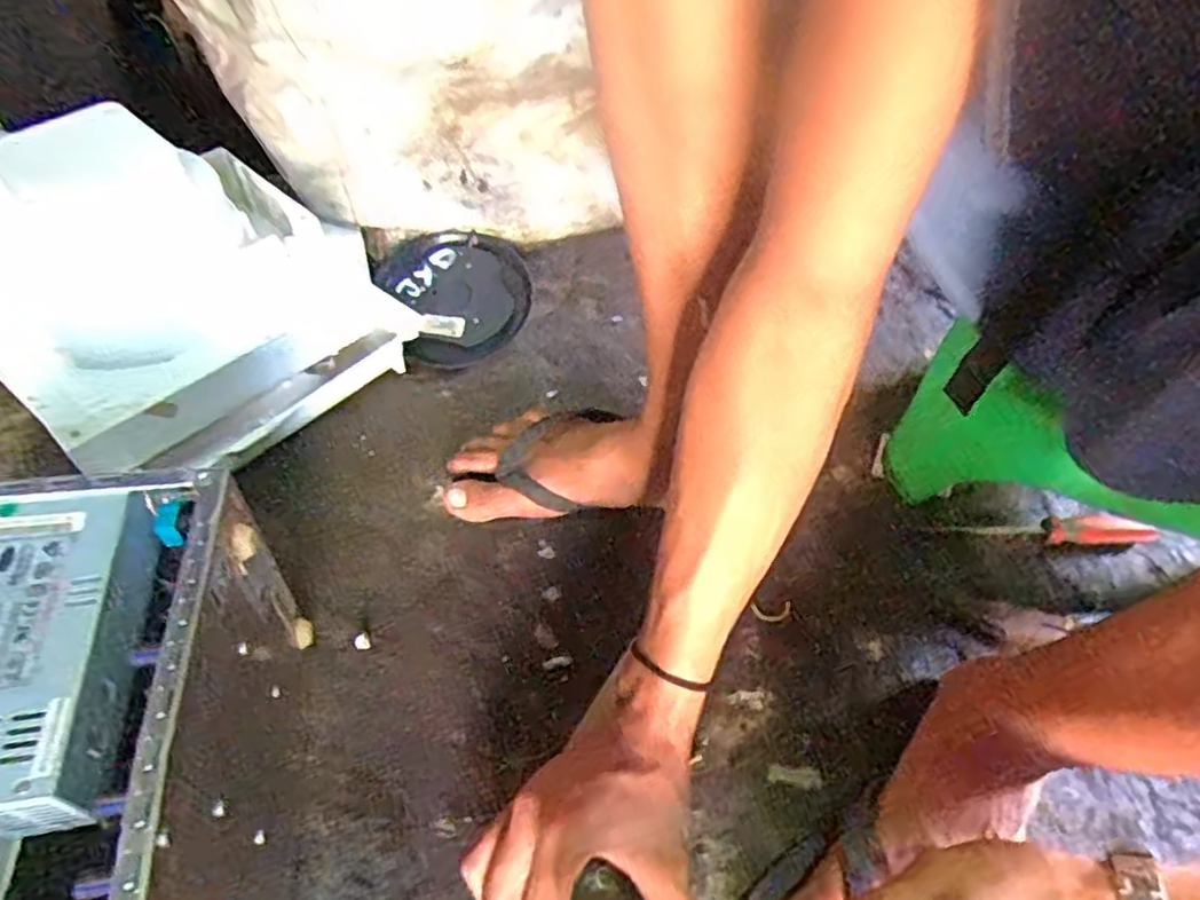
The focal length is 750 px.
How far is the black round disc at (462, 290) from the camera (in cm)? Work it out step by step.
Edges: (373, 280), (531, 281)
Real size across the view ≈ 15.3 cm
Apparent size = √((531 - 373)² + (281 - 280)²) = 158 px
Depth = focal length × real size / apparent size = 750 × 15.3 / 158 = 72.6 cm
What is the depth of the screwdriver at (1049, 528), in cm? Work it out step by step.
Edges: (934, 528), (1157, 529)
Real size across the view ≈ 18.2 cm
Apparent size = √((1157 - 934)² + (529 - 528)²) = 223 px
Depth = focal length × real size / apparent size = 750 × 18.2 / 223 = 61.2 cm
